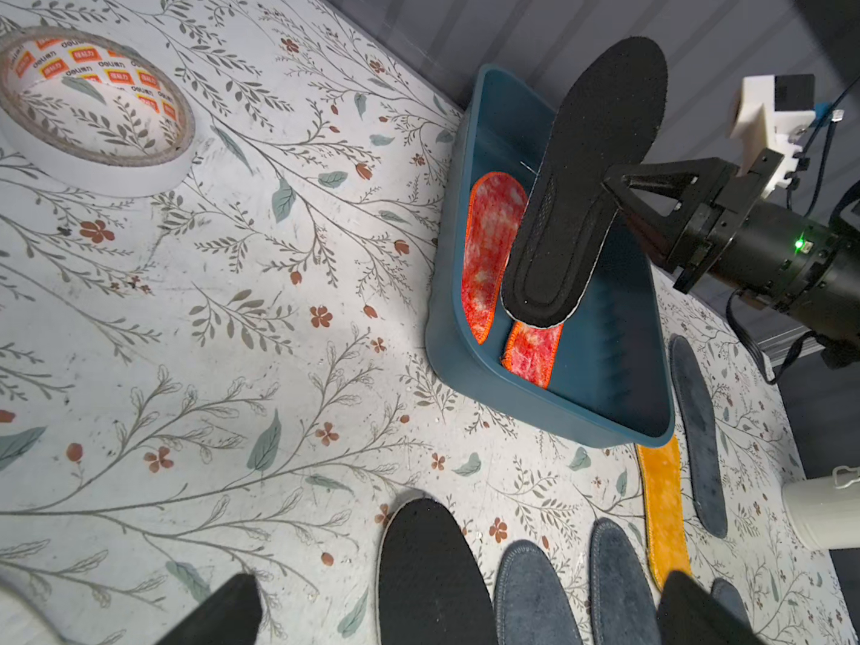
> If you sort the tape roll and the black insole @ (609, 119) by x ascending, which is at index 0, the tape roll or the black insole?
the tape roll
> To push the black insole off the farther of the photo's left and right edges, which side of it do I poke, left or right?
right
> To get the tape roll out of the picture by the longest sideways route, do I slide it right or left?
right
